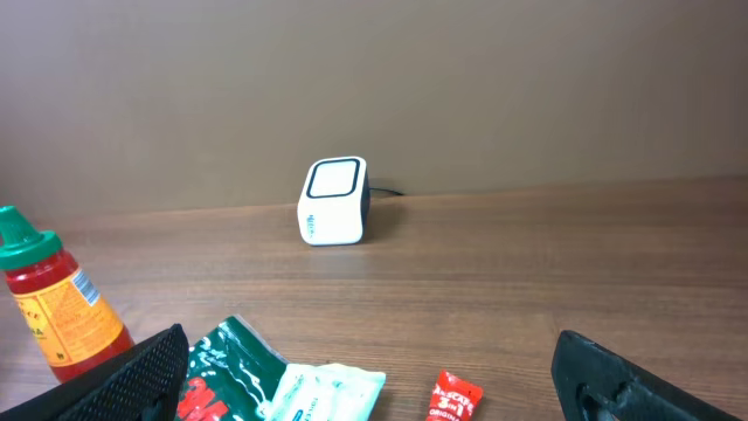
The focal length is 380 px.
The gripper's remaining advance to be level with the sauce bottle seen at [78, 331] is 0.169m.
To reach the sauce bottle seen at [78, 331], the hand has to go left.
